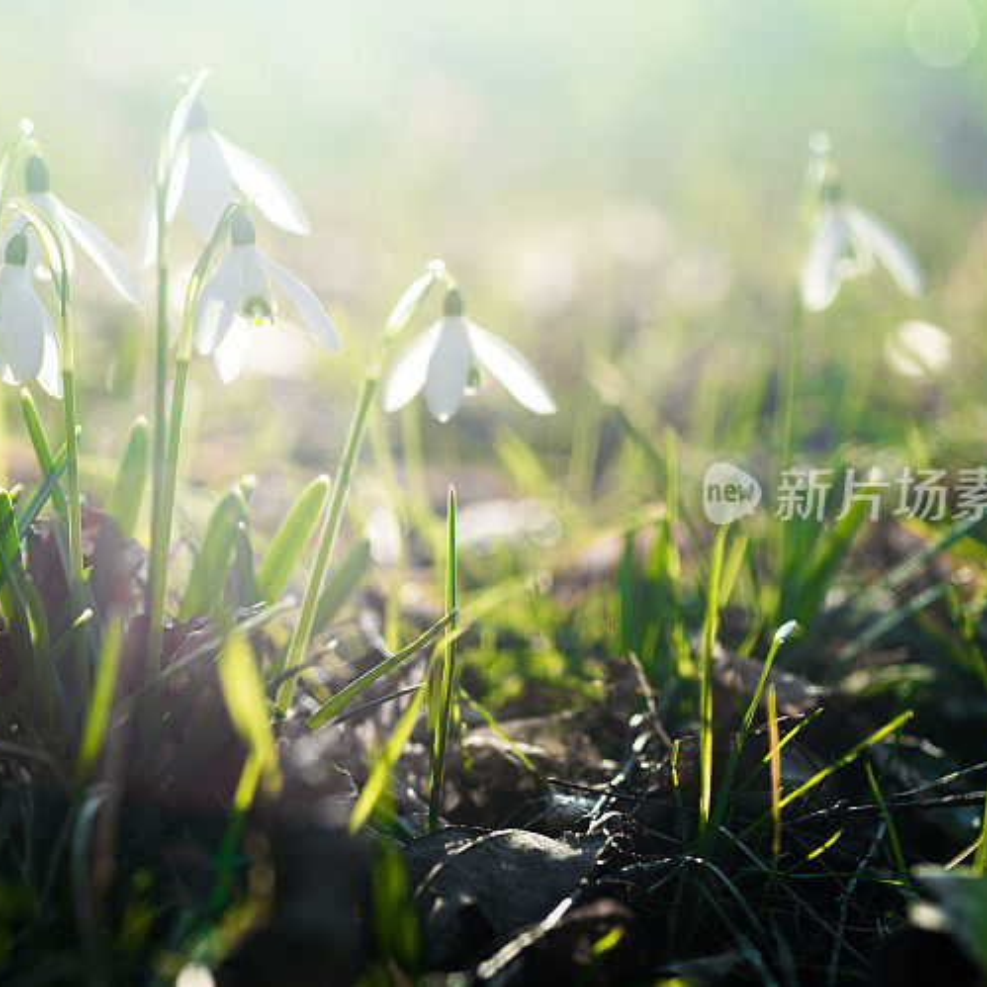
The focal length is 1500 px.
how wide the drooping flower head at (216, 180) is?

2.8 cm

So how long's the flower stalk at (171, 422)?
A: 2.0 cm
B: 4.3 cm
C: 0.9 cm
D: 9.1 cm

D: 9.1 cm

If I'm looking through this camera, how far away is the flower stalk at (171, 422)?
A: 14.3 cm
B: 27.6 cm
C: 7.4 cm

B: 27.6 cm

